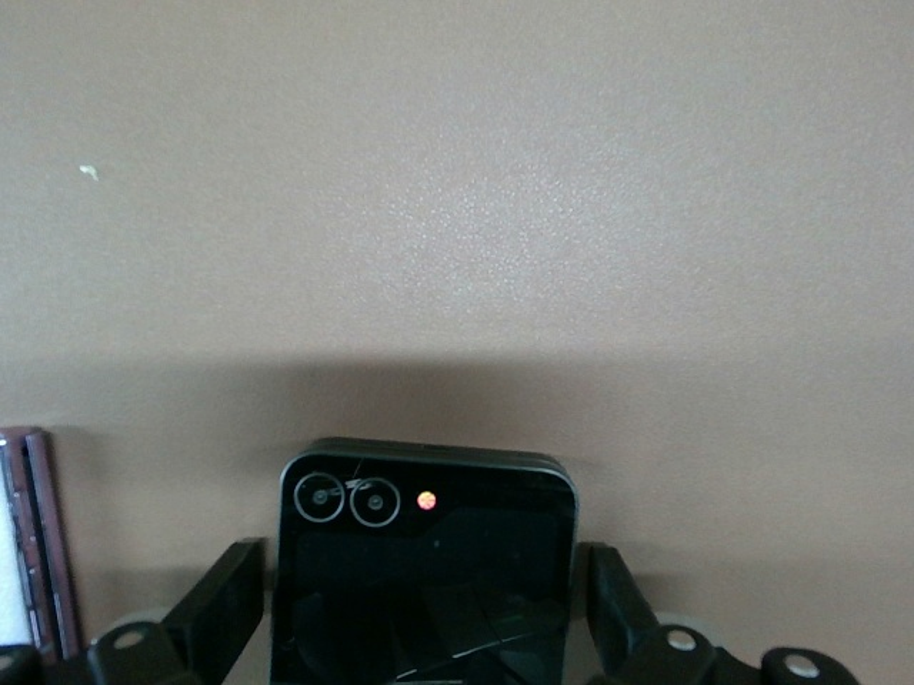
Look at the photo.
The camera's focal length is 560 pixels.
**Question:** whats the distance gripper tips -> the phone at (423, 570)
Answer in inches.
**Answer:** 1.3

